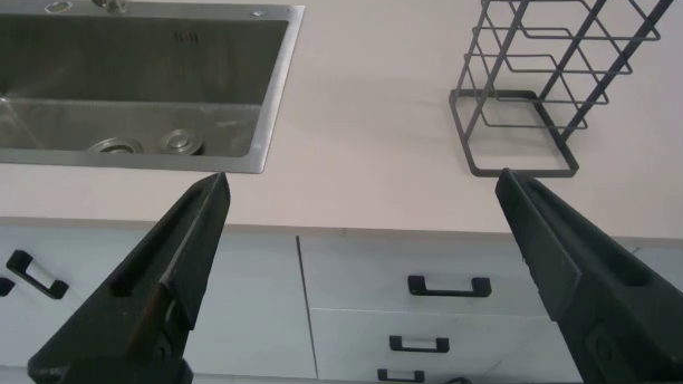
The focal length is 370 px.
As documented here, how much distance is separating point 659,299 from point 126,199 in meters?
0.419

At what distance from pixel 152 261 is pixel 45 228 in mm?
414

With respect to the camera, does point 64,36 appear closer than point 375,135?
No

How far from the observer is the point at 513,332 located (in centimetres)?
62.4

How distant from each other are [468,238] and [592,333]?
0.954 feet

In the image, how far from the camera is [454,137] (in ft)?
1.474

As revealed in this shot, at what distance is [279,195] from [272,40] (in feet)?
1.343

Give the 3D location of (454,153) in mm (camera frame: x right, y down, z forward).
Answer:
(133, -45, 431)

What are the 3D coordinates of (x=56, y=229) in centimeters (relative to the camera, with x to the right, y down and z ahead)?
(-31.6, 4.1, 39.2)

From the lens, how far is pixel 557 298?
9.4 cm

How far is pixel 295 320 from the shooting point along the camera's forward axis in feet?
1.997

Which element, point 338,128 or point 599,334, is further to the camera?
point 338,128

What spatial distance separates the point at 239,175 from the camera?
398mm

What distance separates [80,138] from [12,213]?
0.423 m

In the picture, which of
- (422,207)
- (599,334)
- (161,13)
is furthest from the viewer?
(161,13)

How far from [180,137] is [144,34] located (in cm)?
20.1

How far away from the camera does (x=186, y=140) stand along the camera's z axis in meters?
0.704

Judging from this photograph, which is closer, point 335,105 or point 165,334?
point 165,334

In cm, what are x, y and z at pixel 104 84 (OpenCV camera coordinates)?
(-50.4, -22.9, 76.0)

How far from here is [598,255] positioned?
0.089 metres

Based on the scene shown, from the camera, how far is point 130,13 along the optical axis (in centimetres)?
65.3

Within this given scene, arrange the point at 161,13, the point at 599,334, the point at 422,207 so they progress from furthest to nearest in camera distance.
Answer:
the point at 161,13 → the point at 422,207 → the point at 599,334

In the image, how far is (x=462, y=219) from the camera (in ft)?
1.206
